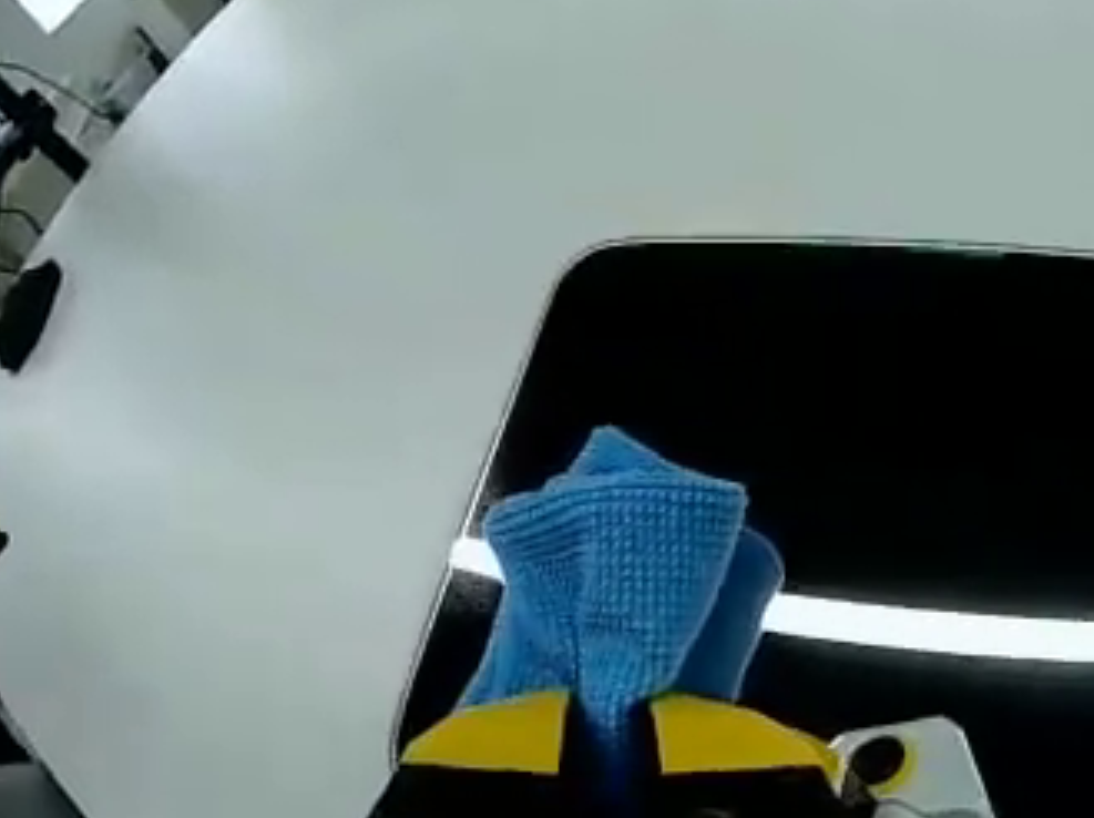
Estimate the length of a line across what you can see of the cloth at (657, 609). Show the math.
Real span ≈ 4.9 cm
Edges: (492, 549), (752, 644)
Span in pixels = √((752 - 492)² + (644 - 549)²) = 277 px
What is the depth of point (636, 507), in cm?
10.9
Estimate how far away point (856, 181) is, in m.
0.185
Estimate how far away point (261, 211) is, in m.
0.328
